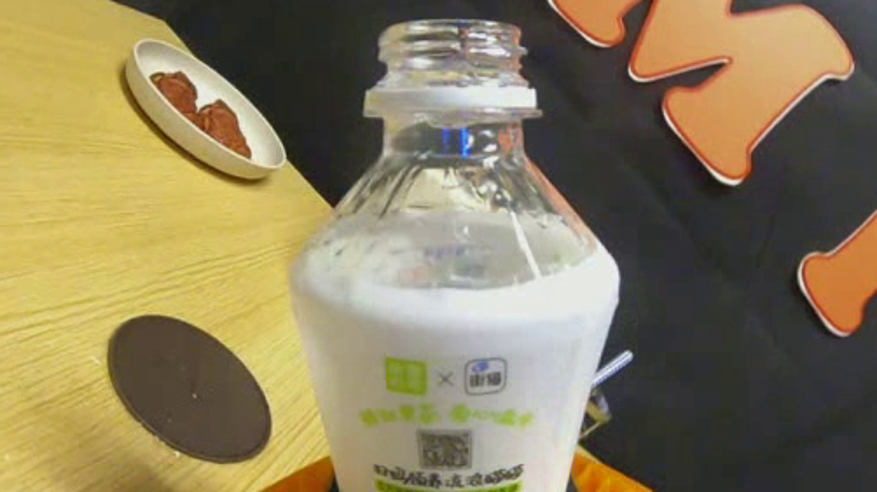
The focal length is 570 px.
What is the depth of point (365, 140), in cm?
64.9
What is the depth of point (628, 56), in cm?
60.5
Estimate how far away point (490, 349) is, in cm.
7.7
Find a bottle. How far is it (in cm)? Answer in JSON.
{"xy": [453, 280], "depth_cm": 7.9}
